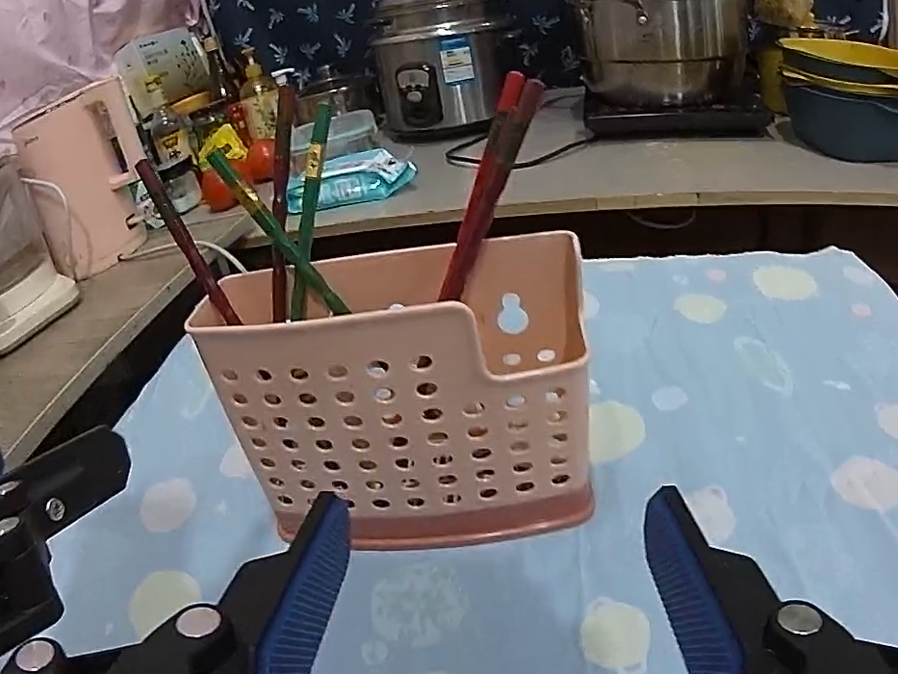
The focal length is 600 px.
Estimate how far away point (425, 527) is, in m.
0.314
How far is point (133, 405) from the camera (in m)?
0.468
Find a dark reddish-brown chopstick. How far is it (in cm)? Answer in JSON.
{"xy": [196, 270], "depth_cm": 27.5}
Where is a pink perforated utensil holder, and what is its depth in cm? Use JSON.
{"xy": [448, 418], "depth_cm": 27.4}
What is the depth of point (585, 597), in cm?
27.9
